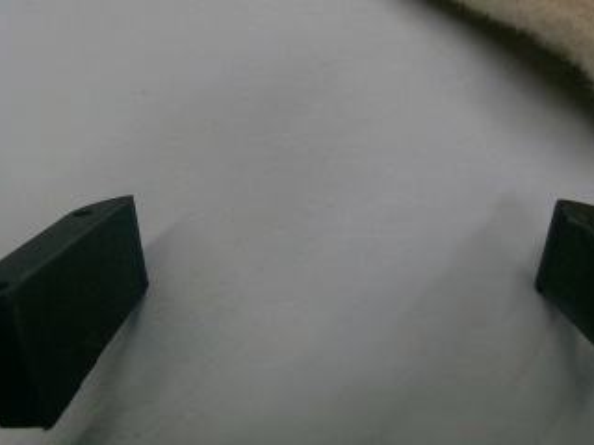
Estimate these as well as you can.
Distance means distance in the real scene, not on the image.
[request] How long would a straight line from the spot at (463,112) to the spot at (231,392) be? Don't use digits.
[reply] Ninety-seven millimetres.
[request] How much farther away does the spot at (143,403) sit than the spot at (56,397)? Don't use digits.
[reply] Twenty-five millimetres.
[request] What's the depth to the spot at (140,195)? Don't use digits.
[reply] One hundred seven millimetres.
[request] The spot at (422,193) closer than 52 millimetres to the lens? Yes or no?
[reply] No.
